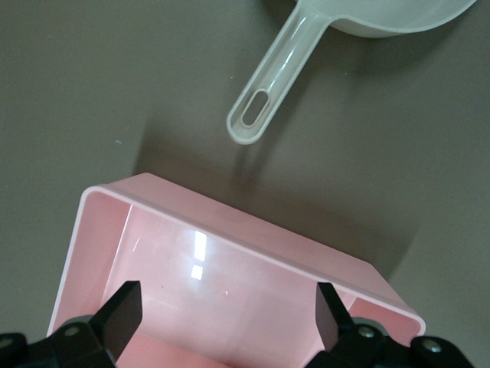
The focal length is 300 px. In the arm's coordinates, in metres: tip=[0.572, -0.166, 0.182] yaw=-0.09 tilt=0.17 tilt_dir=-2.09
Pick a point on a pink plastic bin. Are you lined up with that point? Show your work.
Pink plastic bin: pixel (228, 279)
Going straight down, the gripper lands at: (249, 202)
Gap right in the picture ≈ -0.029 m
Gap up in the picture ≈ -0.100 m
Picture right, in the arm's axes = (cos(yaw), sin(yaw)) = (cos(-0.09), sin(-0.09)) = (0.996, -0.090)
Picture up, in the arm's axes = (-sin(yaw), cos(yaw)) = (0.090, 0.996)
Move = gap right · picture right + gap up · picture up = -0.029 · (0.996, -0.090) + (-0.100) · (0.090, 0.996) = (-0.038, -0.097) m
Goal = tip + move = (0.572, -0.166) + (-0.038, -0.097) = (0.534, -0.263) m
Length of the move = √((-0.038)² + (-0.097)²) = 0.104 m
Lined up (within 0.02 m)? 0.104 ≥ 0.02, so no
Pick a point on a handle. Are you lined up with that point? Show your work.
Handle: pixel (300, 38)
Going straight down, the gripper lands at: (249, 202)
Gap right in the picture ≈ 0.048 m
Gap up in the picture ≈ 0.157 m
Picture right, in the arm's axes = (cos(yaw), sin(yaw)) = (cos(-0.09), sin(-0.09)) = (0.996, -0.090)
Picture up, in the arm's axes = (-sin(yaw), cos(yaw)) = (0.090, 0.996)
Move = gap right · picture right + gap up · picture up = 0.048 · (0.996, -0.090) + 0.157 · (0.090, 0.996) = (0.062, 0.152) m
Goal = tip + move = (0.572, -0.166) + (0.062, 0.152) = (0.634, -0.014) m
Length of the move = √(0.062² + 0.152²) = 0.164 m
Lined up (within 0.02 m)? 0.164 ≥ 0.02, so no
